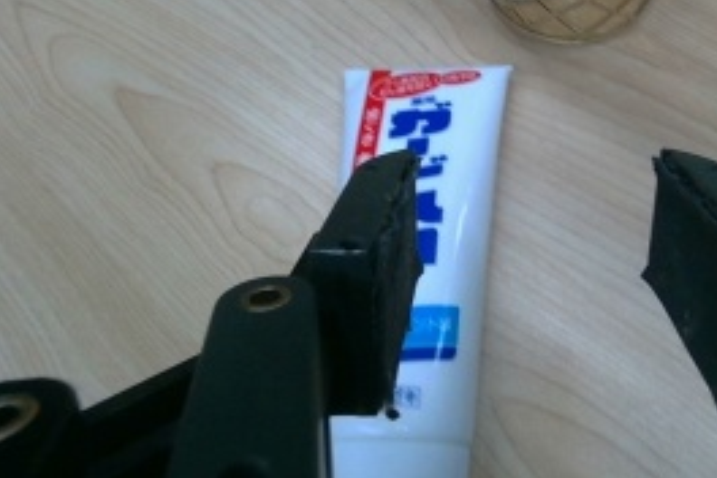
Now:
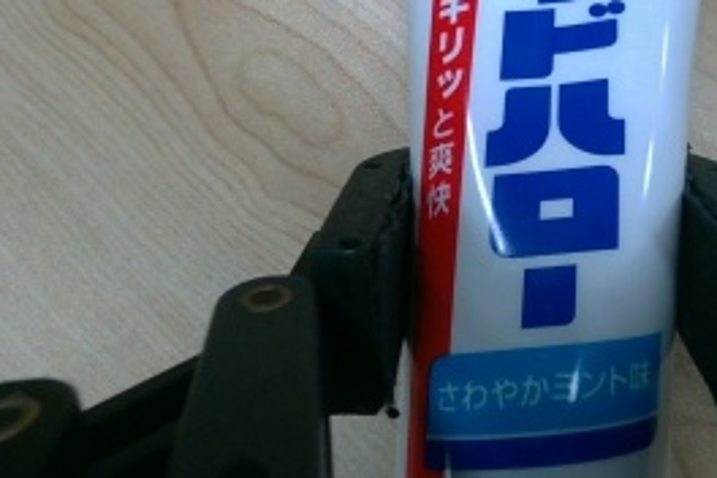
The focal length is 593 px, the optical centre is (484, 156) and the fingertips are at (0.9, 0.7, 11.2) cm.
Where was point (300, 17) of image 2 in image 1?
[284, 176]
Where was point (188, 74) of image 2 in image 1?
[216, 208]
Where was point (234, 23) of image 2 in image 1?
[246, 180]
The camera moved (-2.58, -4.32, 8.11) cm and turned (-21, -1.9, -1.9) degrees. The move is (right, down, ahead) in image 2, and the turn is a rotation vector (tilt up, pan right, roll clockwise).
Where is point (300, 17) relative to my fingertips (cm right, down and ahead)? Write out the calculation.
In image 1: (284, 176)
Lens distortion: small
Without the rotation = (284, 176) rotated by (21, 1.9, 1.9) degrees = (298, -55)
Disparity in y = -55 - 17 = -72 px
Pixels from centre = -55 - 156 = -211 px
Depth = (focal length * move down - pixels from centre * move ahead) / disparity = (593 * (-4.32) - (-211) * 8.11) / (-72) = (-2561.76 - (-1711.21)) / (-72) = -850.55 / (-72) = 11.8 cm
Right of the camera = (x - centre x) * depth / focal length = (300 - 484) * 11.8 / 593 = -3.7 cm
Down from the camera = (y - centre y) * depth / focal length = (17 - 156) * 11.8 / 593 = -2.8 cm
Offset = (right, down, depth) - fingertips = (-3.7, -2.8, 11.8) - (0.9, 0.7, 11.2) = (-4.6, -3.5, 0.6) cm
Between the fingers? no
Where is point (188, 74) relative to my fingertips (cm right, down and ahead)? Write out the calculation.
In image 1: (216, 208)
Lens distortion: small
Without the rotation = (216, 208) rotated by (21, 1.9, 1.9) degrees = (232, -22)
Disparity in y = -22 - 74 = -96 px
Pixels from centre = -22 - 156 = -178 px
Depth = (focal length * move down - pixels from centre * move ahead) / disparity = (593 * (-4.32) - (-178) * 8.11) / (-96) = (-2561.76 - (-1443.58)) / (-96) = -1118.18 / (-96) = 11.6 cm
Right of the camera = (x - centre x) * depth / focal length = (188 - 484) * 11.6 / 593 = -5.8 cm
Down from the camera = (y - centre y) * depth / focal length = (74 - 156) * 11.6 / 593 = -1.6 cm
Offset = (right, down, depth) - fingertips = (-5.8, -1.6, 11.6) - (0.9, 0.7, 11.2) = (-6.7, -2.3, 0.4) cm
Between the fingers? no
